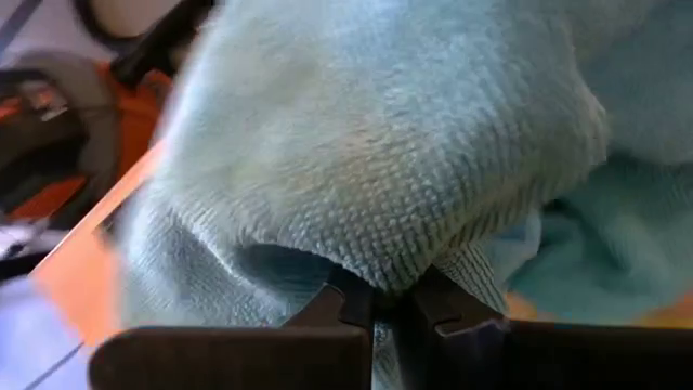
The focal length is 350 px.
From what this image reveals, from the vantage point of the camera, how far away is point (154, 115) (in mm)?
889

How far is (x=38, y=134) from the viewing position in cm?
72.6

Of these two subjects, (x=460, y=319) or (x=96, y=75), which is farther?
(x=96, y=75)

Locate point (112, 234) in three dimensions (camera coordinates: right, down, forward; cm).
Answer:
(-18.4, 2.8, 27.1)

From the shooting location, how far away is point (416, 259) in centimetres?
8.1

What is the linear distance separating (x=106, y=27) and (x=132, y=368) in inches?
64.57

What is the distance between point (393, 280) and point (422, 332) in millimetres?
18

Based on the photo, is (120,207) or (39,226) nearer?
(120,207)

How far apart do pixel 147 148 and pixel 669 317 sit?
0.978m

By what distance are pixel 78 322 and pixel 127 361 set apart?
36.9 centimetres

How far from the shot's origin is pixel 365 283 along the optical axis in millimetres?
76

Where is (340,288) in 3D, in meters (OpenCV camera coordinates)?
(-0.002, 0.019, 0.073)

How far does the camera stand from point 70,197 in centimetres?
82.1

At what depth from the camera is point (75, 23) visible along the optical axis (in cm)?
128.8

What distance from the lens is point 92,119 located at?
0.776 meters

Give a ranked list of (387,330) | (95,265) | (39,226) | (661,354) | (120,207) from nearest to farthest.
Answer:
(661,354) → (387,330) → (120,207) → (95,265) → (39,226)

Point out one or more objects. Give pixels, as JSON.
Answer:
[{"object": "teal towel", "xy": [391, 141]}]

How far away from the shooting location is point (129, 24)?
49.17 inches
